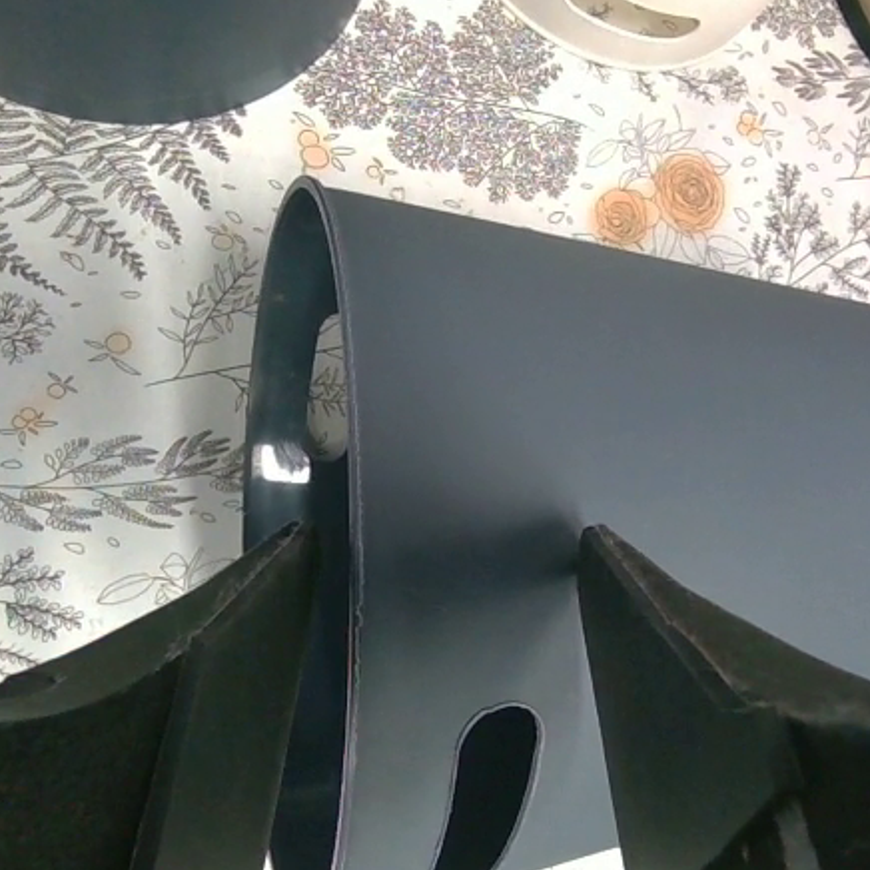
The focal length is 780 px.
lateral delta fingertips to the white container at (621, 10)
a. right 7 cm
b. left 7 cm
a
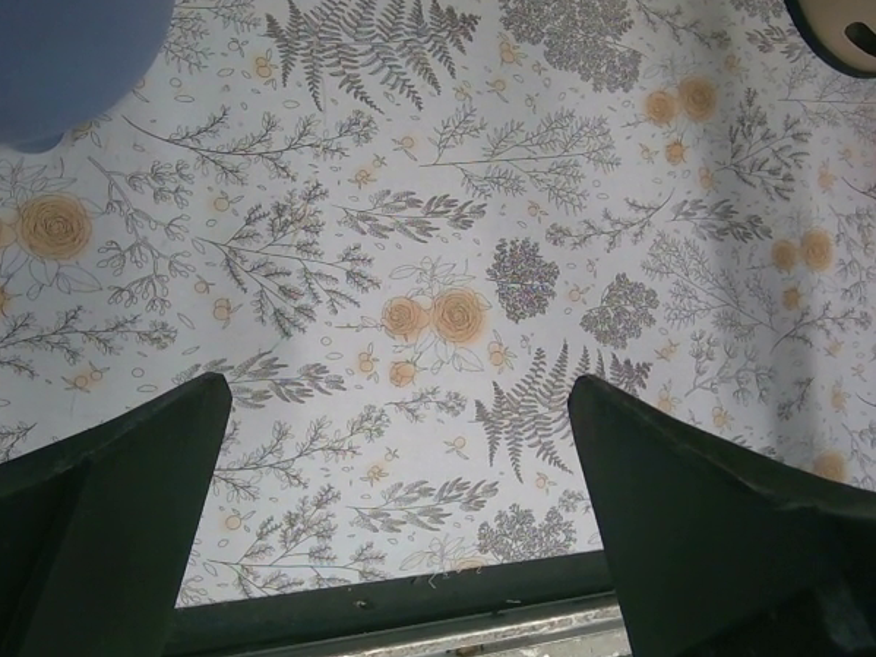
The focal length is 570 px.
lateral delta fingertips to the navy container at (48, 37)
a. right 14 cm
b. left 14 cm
b
